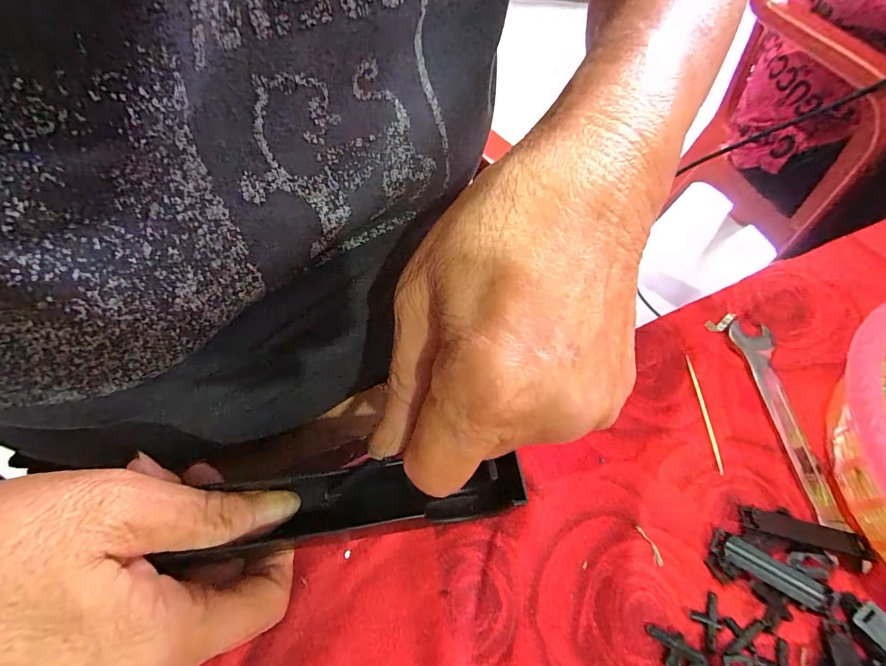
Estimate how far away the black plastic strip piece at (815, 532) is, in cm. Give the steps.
Edges: (740, 513), (873, 553)
Actual span: about 6.0 cm
Span in pixels = sqrt((873 - 740)^2 + (553 - 513)^2) = 139 px
Focal length: about 410 px
Distance from the camera = focal length * actual span / span in pixels = 410 * 6.0 / 139 = 17.7 cm
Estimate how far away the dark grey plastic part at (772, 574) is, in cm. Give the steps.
Edges: (715, 541), (829, 604)
Actual span: about 5.4 cm
Span in pixels = sqrt((829 - 715)^2 + (604 - 541)^2) = 130 px
Distance from the camera = focal length * actual span / span in pixels = 410 * 5.4 / 130 = 17.0 cm
